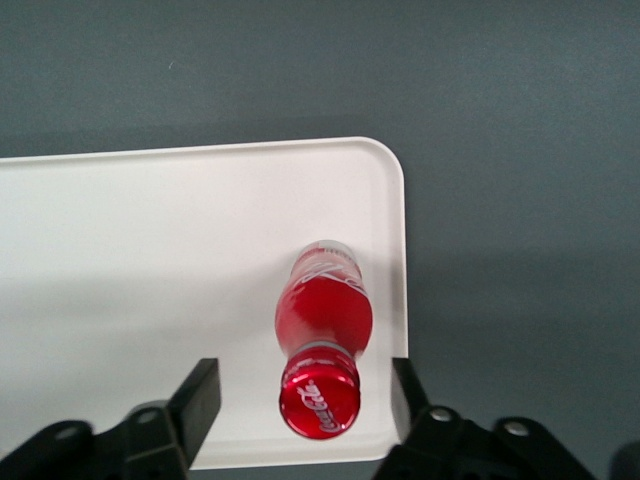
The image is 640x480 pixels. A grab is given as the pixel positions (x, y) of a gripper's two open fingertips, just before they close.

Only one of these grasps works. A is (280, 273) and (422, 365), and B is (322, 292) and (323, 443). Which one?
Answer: B

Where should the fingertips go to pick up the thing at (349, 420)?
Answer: [[260, 371], [379, 368]]

